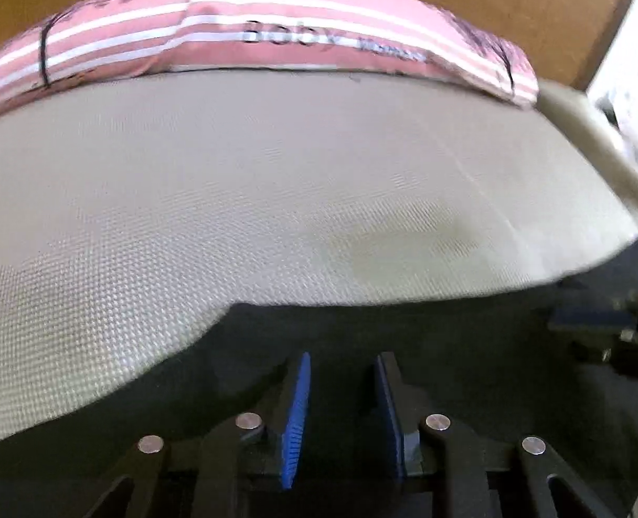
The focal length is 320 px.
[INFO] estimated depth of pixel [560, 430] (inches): 5
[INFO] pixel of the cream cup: not found
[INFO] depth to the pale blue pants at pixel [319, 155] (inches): pale blue pants not found
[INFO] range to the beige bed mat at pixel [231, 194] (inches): 7
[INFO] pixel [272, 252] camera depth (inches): 6
